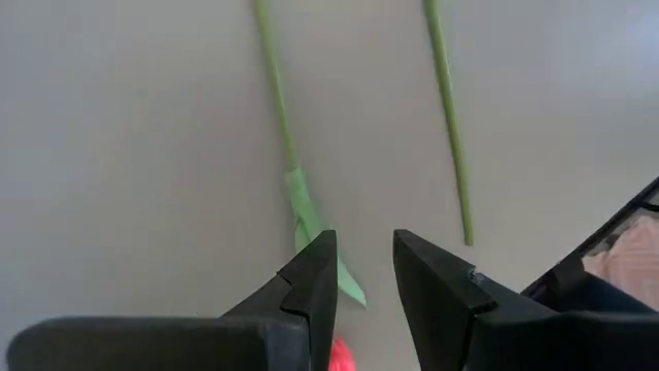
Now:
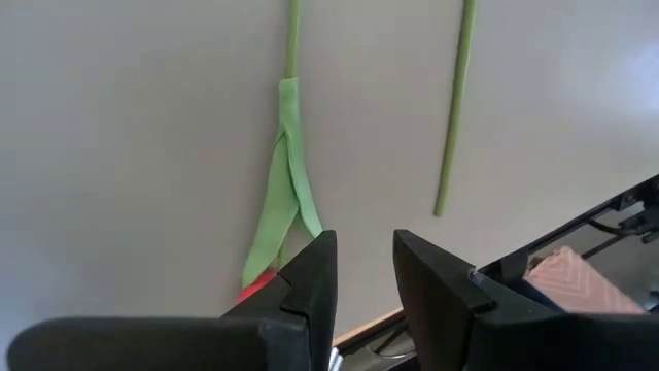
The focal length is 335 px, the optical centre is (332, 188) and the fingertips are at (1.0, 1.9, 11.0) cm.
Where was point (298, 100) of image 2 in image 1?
[305, 184]
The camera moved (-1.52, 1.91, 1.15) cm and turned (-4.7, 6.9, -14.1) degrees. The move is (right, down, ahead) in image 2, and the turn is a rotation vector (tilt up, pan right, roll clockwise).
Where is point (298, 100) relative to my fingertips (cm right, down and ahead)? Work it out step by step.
Match in image 1: (305, 184)
Lens distortion: small
Without the rotation = (305, 184) rotated by (4.7, -6.9, 14.1) degrees = (269, 145)
Shift in y = 145 - 100 = 45 px
Pixels from centre = 145 - 188 = -43 px
Depth = (focal length * move down - pixels from centre * move ahead) / shift = (335 * 1.91 - (-43) * 1.15) / 45 = (639.85 - (-49.45)) / 45 = 689.3 / 45 = 15.3 cm
Right of the camera = (x - centre x) * depth / focal length = (298 - 332) * 15.3 / 335 = -1.6 cm
Down from the camera = (y - centre y) * depth / focal length = (100 - 188) * 15.3 / 335 = -4.0 cm
From the fingertips = (right, down, depth) - fingertips = (-1.6, -4.0, 15.3) - (1.0, 1.9, 11.0) = (-2.6, -5.9, 4.3) cm
Would closing now pinch that exact spot? no
